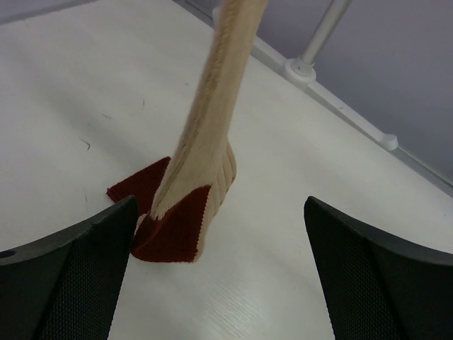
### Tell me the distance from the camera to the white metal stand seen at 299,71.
43 cm

